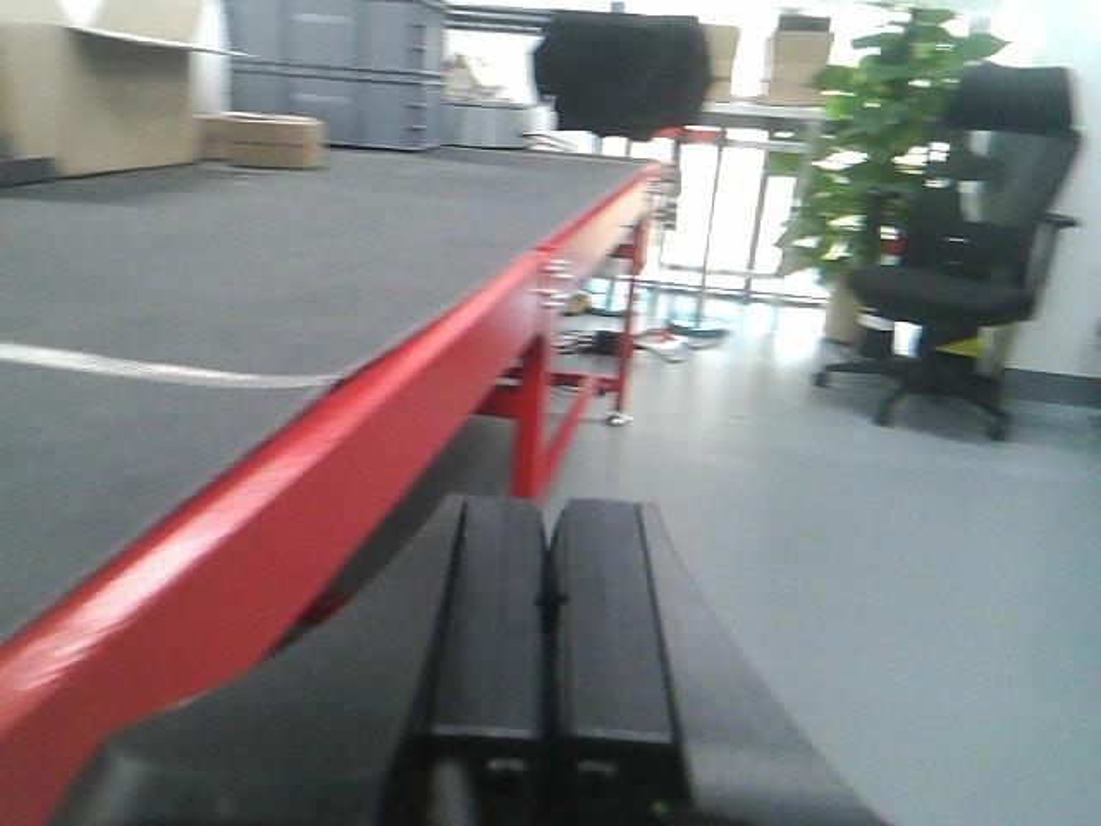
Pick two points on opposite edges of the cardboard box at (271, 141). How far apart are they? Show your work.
Actual size ~ 21.1 cm
Edges: (227, 141), (325, 141)
Apparent size = 325 - 227 = 98 px
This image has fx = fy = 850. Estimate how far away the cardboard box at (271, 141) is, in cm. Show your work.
Distance = focal length * actual size / apparent size = 850 * 21.1 / 98 = 183.0 cm
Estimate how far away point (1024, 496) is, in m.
2.416
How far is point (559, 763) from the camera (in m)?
0.075
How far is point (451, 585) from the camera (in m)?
0.098
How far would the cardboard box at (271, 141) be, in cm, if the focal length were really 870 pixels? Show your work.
Distance = focal length * actual size / apparent size = 870 * 21.1 / 98 = 187.3 cm
